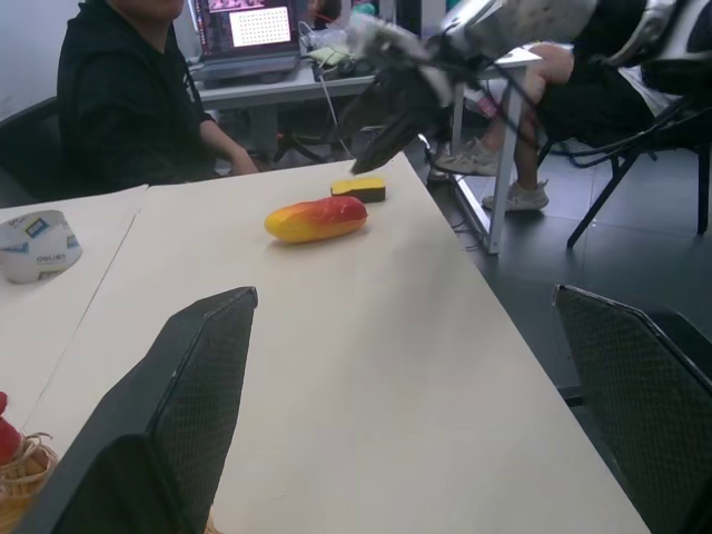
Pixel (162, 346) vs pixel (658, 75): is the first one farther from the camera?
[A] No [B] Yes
[A] No
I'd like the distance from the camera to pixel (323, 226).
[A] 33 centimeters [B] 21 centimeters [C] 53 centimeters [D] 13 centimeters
[C] 53 centimeters
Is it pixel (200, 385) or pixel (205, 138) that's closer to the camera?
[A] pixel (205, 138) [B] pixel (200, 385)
[B] pixel (200, 385)
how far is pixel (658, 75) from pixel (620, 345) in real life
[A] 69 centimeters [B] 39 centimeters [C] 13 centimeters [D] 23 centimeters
[B] 39 centimeters
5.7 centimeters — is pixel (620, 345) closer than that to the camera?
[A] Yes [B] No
[B] No
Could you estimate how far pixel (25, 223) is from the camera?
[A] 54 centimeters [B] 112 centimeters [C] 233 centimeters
[A] 54 centimeters
